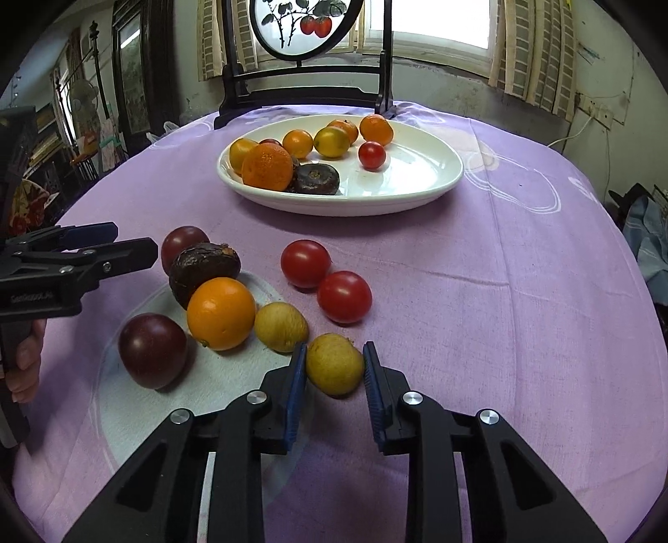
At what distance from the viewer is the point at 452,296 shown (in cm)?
15.4

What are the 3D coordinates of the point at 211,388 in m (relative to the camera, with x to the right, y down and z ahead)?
(-0.066, 0.055, 0.118)

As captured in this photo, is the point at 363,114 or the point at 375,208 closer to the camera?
the point at 375,208

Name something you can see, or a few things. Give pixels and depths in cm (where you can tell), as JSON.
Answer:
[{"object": "round painted screen", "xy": [309, 25]}, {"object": "white oval plate", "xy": [422, 183]}, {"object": "dark wrinkled fruit", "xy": [205, 267], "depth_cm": 12.7}]

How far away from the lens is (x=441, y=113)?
1.345 ft

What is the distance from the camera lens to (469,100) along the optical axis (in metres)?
0.703

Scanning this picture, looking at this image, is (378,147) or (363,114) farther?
(363,114)

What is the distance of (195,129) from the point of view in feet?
1.382

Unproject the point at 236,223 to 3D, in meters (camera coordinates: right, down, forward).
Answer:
(-0.083, -0.051, 0.202)

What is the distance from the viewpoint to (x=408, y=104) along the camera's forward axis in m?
0.449

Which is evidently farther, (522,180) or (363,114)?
(363,114)

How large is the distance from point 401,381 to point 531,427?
0.303 feet

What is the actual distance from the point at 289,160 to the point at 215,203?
0.097 meters

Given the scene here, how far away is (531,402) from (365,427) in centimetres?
9.6

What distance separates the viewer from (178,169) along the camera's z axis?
0.293m

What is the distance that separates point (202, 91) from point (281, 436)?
1.672m

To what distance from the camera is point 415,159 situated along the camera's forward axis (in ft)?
0.877

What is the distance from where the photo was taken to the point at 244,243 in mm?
187
